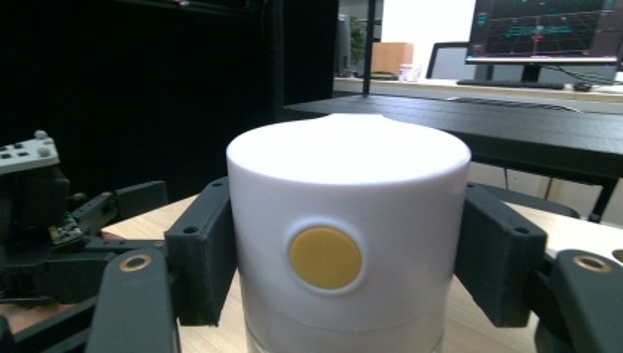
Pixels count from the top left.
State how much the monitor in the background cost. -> The photo can't show what the monitor cost, so I can't tell.
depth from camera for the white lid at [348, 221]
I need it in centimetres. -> 6.0
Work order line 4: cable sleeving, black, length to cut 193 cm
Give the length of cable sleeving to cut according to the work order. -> 193 cm
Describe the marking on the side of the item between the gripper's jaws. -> It has a round, yellowish spot on its side.
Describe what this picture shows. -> A gripper with dark jaws holds a white cylindrical object with a yellow spot above a light wooden surface, with a desk and a monitor in the background.
